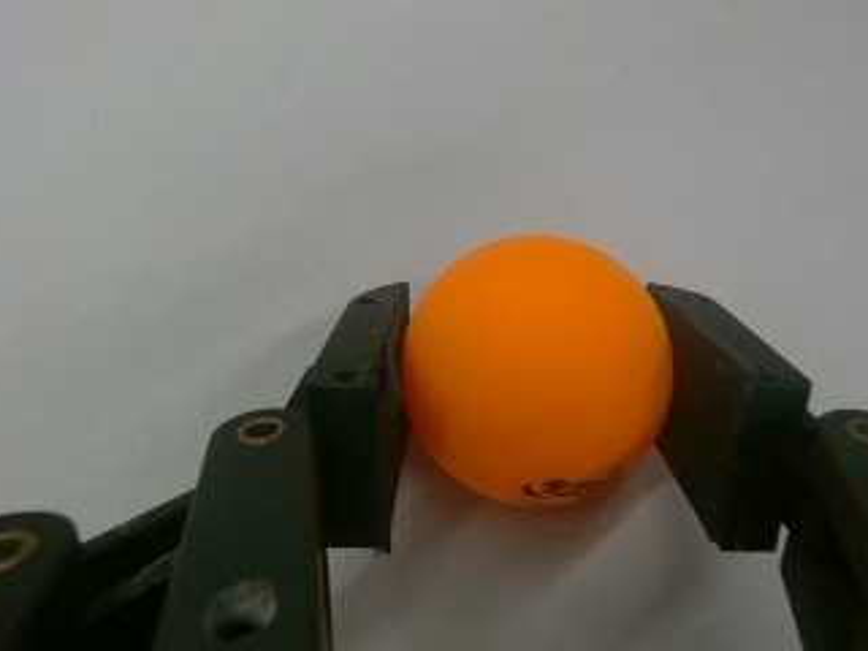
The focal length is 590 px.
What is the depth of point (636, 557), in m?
0.096
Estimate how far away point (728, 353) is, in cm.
7.4
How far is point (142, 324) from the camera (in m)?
0.118
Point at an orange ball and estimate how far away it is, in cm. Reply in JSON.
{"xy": [535, 348], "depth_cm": 6.5}
